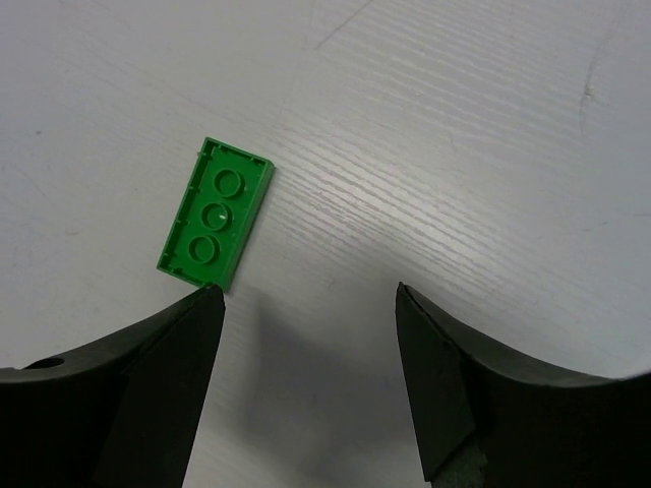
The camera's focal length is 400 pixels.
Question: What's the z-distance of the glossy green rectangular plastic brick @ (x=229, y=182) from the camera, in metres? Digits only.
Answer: 0.180

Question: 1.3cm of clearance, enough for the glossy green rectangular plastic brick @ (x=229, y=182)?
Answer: nope

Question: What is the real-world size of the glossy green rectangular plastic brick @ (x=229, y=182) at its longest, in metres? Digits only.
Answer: 0.064

